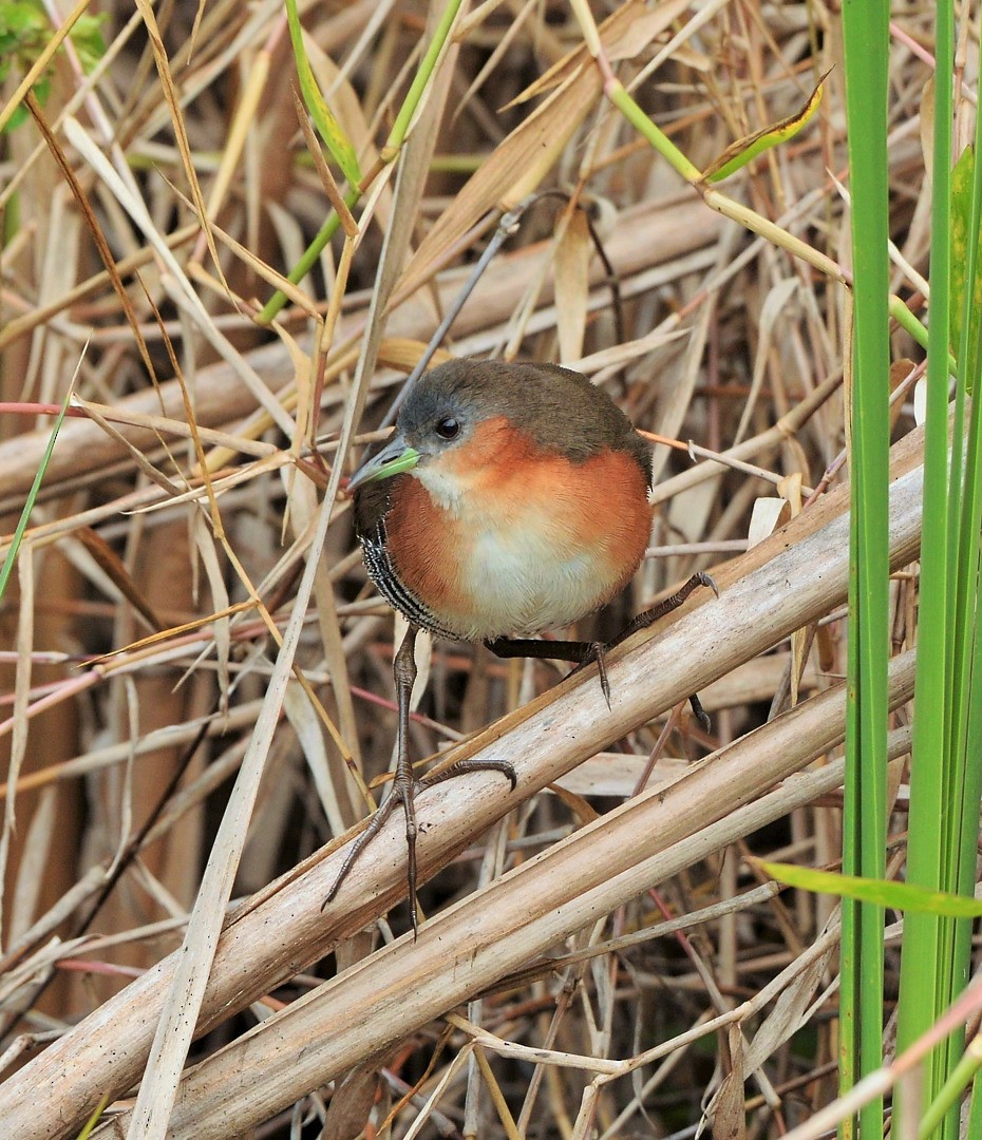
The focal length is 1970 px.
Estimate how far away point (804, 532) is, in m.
0.406
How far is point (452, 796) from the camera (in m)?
0.411
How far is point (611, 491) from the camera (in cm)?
45.1
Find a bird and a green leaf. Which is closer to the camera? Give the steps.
Bird: pixel (502, 531), depth ~ 44.6 cm
Green leaf: pixel (763, 139), depth ~ 39.7 cm
Depths: 39.7 < 44.6
Answer: green leaf
